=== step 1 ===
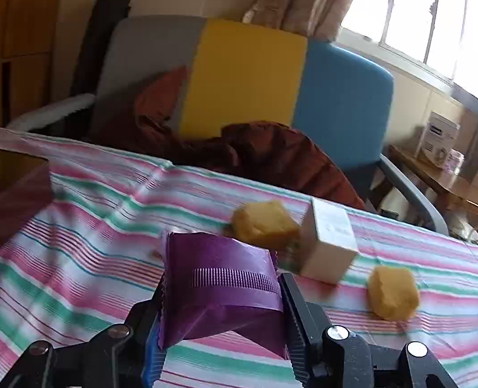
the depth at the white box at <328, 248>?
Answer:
27.5 cm
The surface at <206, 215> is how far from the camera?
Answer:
35.2 cm
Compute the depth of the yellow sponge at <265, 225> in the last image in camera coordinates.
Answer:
31.3 cm
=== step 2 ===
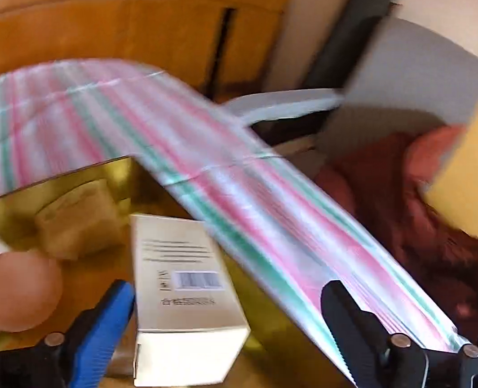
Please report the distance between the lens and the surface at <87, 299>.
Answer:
17.3 cm
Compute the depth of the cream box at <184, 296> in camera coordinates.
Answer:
11.0 cm
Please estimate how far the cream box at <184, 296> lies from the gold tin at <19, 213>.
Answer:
17.4 cm
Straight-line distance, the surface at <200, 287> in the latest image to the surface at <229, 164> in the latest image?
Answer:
23.6 cm
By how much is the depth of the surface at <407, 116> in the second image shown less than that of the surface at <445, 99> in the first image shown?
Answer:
47.8 cm
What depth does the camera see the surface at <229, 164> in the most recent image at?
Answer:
33.9 cm
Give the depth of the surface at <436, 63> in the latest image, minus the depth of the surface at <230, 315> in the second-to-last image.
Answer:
47.8 cm
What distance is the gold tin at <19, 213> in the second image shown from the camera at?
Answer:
17.6 cm
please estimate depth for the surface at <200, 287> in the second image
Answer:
11.7 cm
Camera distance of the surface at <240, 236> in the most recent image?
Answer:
25.8 cm
